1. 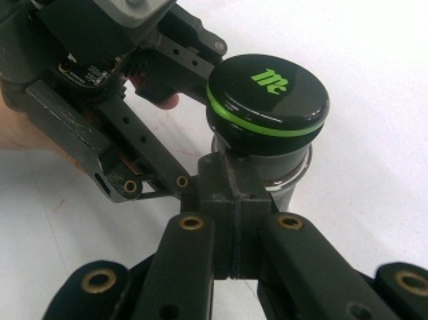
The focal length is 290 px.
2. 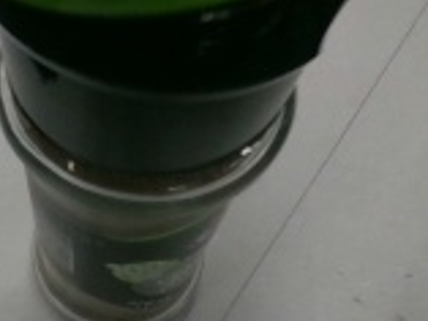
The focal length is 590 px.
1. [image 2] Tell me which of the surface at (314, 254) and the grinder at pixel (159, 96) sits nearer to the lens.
grinder at pixel (159, 96)
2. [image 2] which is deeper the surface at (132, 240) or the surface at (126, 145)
surface at (132, 240)
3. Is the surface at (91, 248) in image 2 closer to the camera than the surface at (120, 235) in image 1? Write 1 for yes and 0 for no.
1
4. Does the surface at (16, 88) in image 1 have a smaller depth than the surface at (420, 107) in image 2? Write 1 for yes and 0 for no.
1
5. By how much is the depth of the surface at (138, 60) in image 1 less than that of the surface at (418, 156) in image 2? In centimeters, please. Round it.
6
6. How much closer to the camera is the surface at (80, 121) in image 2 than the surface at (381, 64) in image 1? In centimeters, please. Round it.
18
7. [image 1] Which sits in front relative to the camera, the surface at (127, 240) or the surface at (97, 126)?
surface at (97, 126)
